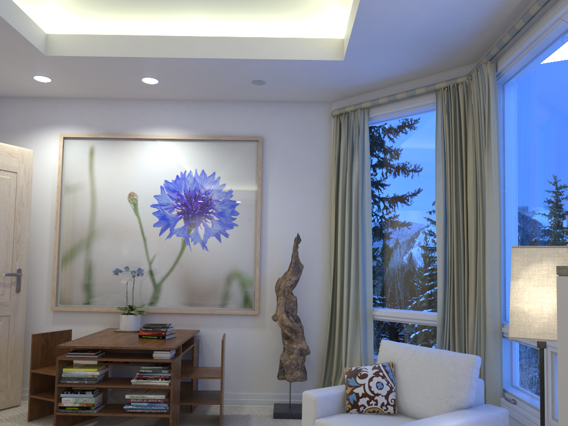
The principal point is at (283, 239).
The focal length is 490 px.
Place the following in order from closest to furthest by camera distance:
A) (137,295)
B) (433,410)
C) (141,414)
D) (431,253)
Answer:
(433,410) → (141,414) → (431,253) → (137,295)

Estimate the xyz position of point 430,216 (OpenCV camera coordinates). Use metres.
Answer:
(1.05, -0.16, 3.51)

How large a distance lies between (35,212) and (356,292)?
8.87 ft

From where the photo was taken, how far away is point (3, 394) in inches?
146

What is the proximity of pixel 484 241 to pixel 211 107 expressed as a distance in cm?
241

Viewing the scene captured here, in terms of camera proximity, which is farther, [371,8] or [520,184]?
[520,184]

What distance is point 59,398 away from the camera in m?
3.10

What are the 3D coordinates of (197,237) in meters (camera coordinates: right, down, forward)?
(-0.71, -0.02, 4.03)

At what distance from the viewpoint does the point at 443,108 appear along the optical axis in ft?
11.0

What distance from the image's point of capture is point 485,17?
2681mm

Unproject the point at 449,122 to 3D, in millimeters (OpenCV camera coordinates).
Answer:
(1118, -787, 3315)

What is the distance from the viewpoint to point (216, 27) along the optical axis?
3.36m

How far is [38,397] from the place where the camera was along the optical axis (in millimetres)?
3424

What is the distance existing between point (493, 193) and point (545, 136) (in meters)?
0.45

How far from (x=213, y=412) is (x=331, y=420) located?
61.3 inches

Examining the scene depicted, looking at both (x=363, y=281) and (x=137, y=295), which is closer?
(x=363, y=281)

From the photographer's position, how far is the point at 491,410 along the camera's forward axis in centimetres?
235

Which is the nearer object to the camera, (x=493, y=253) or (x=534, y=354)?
(x=534, y=354)

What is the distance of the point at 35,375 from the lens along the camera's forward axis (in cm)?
350

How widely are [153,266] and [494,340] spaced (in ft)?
8.51

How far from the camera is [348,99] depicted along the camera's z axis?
3985 mm

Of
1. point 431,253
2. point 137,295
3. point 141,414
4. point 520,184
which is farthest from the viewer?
point 137,295

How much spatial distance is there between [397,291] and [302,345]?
822 millimetres
